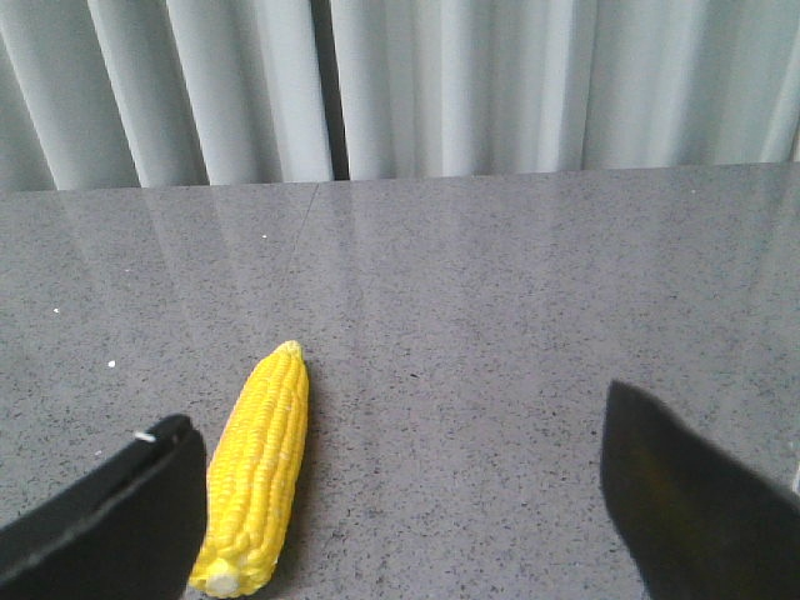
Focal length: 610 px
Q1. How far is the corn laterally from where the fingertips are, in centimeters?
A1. 7.7 cm left, roughly.

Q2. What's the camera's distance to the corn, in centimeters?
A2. About 31.6 cm.

